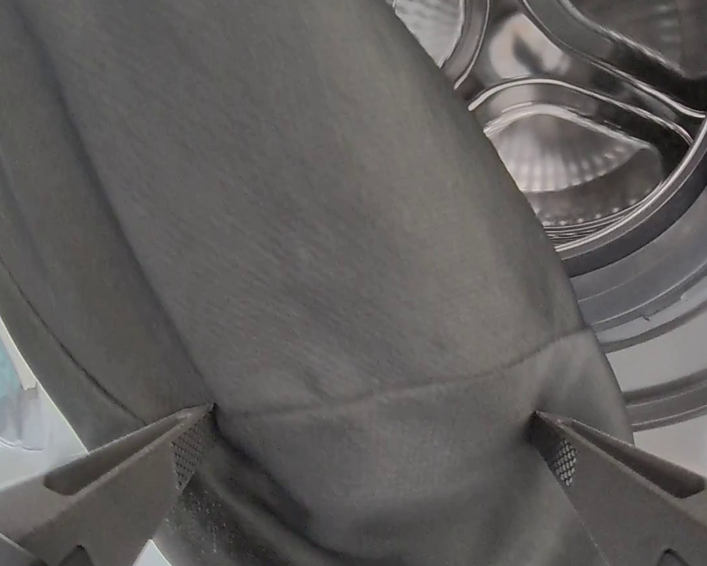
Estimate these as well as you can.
(1) What depth would a depth sensor at the camera report for the point at x=635, y=289 (centimetres)? Just the number.
Solution: 12.4
(2) Estimate the distance between the camera and the point at x=583, y=270. [centimetres] Just the number.
Solution: 18.5
(3) Range to the point at x=626, y=47 (centimetres)? Just the number.
Solution: 24.0
(4) I'm wondering how far the point at x=583, y=270 is from the point at x=583, y=105. [centimetres] Just the number.
Solution: 24.9
(5) the depth at the point at x=583, y=105 (centimetres)? Just the number.
Solution: 30.1
(6) Estimate how far from the lens the point at x=613, y=329 is. [centimetres] Just the number.
Solution: 13.6
